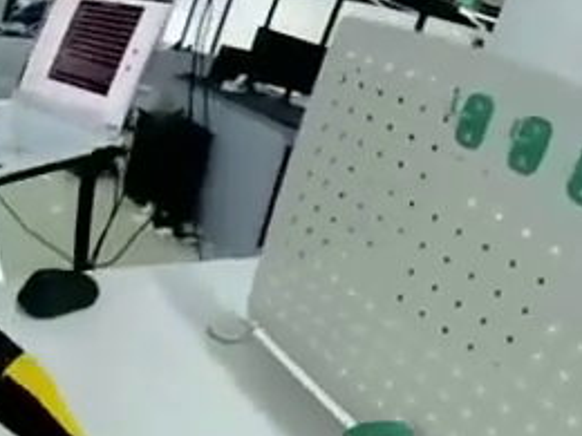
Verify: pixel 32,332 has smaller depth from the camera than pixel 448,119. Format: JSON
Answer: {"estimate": false}
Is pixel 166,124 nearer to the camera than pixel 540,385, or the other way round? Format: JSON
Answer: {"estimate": "pixel 540,385"}
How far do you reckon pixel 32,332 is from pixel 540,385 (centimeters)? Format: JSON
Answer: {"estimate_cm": 48.0}
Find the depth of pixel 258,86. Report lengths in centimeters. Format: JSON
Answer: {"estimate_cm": 296.2}
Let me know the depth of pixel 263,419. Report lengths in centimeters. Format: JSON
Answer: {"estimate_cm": 42.4}
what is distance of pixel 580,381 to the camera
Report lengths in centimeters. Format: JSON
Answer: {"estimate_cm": 27.3}
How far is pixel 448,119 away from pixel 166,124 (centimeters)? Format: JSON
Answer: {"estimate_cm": 240.5}
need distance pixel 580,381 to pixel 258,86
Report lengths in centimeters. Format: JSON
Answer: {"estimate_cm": 288.6}
